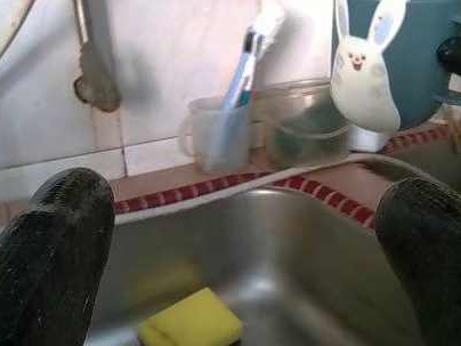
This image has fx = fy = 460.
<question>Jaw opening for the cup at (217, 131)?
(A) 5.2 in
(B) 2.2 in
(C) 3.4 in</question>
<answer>(C)</answer>
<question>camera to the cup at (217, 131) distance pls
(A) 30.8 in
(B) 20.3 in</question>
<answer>(B)</answer>
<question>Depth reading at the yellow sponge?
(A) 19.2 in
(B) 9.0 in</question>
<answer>(A)</answer>
